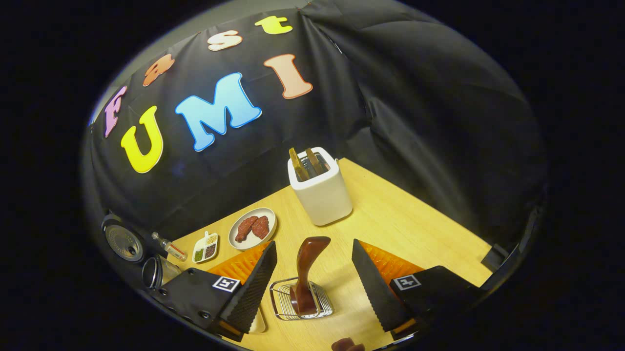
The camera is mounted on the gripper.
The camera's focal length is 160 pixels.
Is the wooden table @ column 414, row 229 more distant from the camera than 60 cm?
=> No.
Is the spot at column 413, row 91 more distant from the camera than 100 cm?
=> No.
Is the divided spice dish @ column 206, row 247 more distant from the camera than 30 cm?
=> Yes.
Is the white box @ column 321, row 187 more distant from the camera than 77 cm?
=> No.
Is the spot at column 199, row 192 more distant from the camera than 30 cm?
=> Yes.
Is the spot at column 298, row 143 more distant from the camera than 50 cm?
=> Yes.
